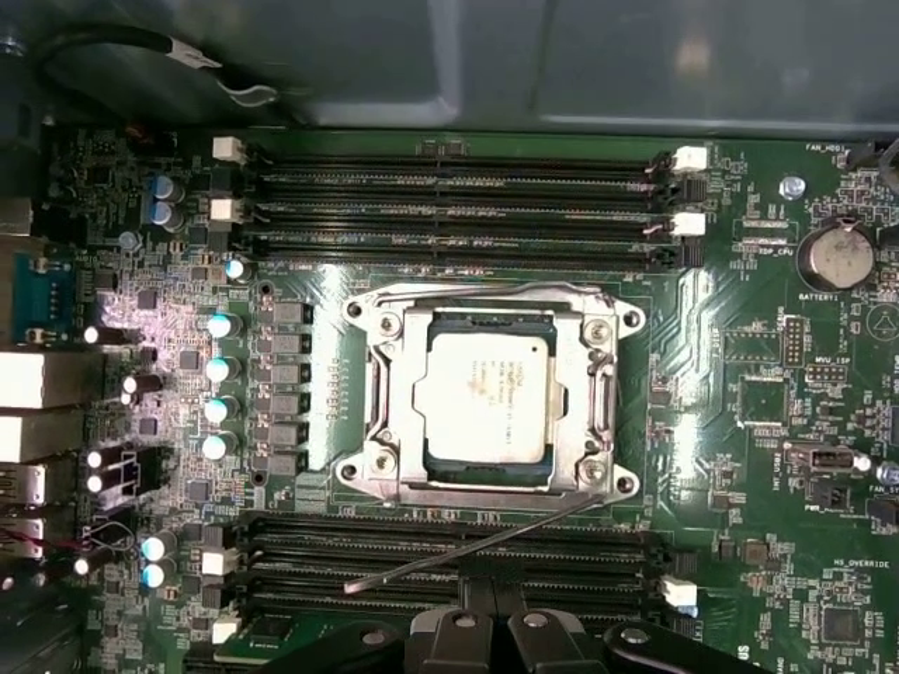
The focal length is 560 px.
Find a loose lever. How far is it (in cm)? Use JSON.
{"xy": [450, 552], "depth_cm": 18.1}
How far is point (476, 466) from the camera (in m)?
0.19
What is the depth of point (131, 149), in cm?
19.7
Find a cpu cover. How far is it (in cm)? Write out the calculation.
Position in the image: (386, 400)
Opposite edges: (369, 392), (616, 399)
Size in pixels = sqrt((616 - 369)^2 + (399 - 392)^2) = 247 px
Physical size ≈ 8.2 cm
Distance = focal length * physical size / size in pixels = 560 * 8.2 / 247 = 18.6 cm
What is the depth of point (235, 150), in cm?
17.8
